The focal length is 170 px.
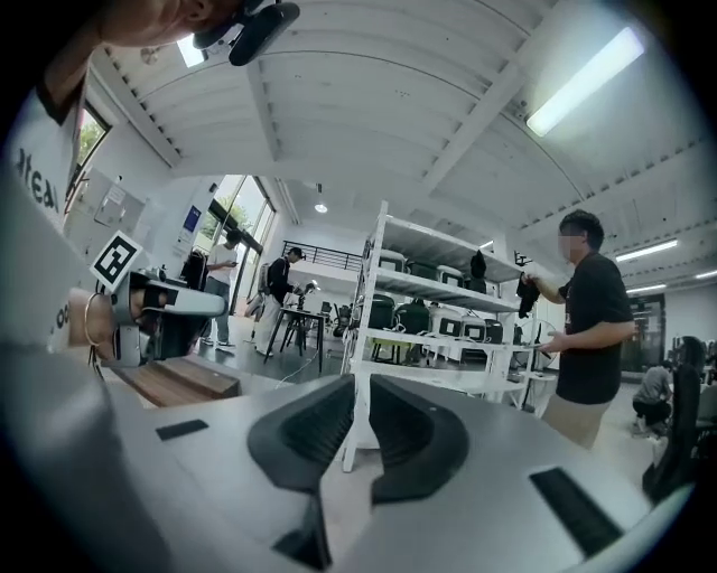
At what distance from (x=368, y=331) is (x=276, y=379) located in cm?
117.4

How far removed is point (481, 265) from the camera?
4.103 feet

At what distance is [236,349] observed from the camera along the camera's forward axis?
6.217 ft

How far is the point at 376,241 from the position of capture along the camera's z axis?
3.818 ft

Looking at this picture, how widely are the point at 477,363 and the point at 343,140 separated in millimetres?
5483

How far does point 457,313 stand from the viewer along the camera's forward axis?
1.383 metres

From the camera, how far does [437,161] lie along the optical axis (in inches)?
59.16

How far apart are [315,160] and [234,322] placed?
12.605 ft

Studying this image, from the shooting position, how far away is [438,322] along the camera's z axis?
133.8 centimetres

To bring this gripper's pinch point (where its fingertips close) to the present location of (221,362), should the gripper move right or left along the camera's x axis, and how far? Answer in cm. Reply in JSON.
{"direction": "left", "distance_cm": 150.9}

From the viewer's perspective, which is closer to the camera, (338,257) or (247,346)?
(247,346)

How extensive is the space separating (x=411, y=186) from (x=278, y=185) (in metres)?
4.728

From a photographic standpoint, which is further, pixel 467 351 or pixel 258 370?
pixel 467 351

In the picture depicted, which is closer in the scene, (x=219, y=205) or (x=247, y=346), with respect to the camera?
(x=247, y=346)

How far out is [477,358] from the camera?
3.933 meters

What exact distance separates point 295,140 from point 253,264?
194.37 inches

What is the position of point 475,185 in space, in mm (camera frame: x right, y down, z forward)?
(1418, -1304, 1672)

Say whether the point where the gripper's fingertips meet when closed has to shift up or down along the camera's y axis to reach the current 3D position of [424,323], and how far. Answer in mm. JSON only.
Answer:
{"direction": "down", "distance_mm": 229}

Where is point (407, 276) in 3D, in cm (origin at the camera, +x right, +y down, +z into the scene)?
(31.7, -8.7, 115.7)

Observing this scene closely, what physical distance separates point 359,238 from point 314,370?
587.2cm

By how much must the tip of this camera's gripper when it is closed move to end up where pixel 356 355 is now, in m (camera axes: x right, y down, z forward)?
(-0.026, 0.369, 0.928)

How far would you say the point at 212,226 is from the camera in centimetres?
310.7

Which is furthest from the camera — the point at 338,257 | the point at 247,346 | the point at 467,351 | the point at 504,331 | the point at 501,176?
the point at 338,257

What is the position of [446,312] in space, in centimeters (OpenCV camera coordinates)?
(72.8, 20.3, 135.8)

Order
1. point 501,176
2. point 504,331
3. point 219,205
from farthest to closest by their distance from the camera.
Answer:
point 219,205 > point 504,331 > point 501,176

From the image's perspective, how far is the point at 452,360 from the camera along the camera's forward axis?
3981 millimetres

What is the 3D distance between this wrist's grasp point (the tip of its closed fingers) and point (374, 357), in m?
3.169
